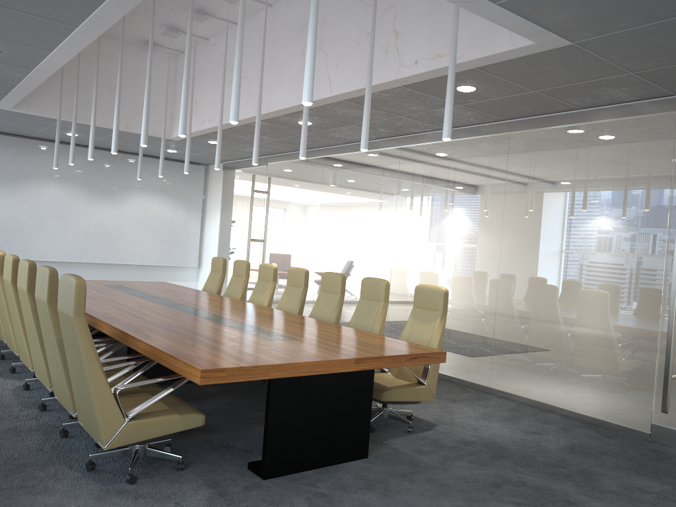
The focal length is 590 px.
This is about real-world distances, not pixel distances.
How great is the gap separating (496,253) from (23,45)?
583 cm

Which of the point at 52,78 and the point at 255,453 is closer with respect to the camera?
the point at 255,453

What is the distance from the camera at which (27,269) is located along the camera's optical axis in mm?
5067

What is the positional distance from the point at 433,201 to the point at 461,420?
3.38 m

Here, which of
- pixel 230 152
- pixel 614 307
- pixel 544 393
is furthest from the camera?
pixel 230 152

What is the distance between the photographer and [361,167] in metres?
9.78

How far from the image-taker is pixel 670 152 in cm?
593

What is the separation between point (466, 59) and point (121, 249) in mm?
10119

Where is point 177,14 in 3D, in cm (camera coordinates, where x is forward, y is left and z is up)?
(868, 238, 355)

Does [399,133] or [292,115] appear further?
[399,133]

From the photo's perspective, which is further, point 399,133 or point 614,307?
point 399,133

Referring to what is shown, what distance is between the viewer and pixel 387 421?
594 centimetres

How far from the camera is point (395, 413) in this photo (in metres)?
5.74

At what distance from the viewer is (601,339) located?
6.40 meters

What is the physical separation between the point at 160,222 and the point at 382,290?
8617mm

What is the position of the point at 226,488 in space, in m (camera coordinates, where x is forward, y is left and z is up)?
(4.06, 0.77, -1.63)

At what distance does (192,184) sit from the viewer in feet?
46.5

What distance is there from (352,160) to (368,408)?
5877mm

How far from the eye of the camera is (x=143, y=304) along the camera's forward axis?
6.82m

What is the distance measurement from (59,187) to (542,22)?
1093 cm

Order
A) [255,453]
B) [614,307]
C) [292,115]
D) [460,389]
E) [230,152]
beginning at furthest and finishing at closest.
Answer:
[230,152]
[292,115]
[460,389]
[614,307]
[255,453]

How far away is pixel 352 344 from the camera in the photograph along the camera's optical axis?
200 inches

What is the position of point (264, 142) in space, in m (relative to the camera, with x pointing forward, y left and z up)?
(10.52, 1.32, 2.00)
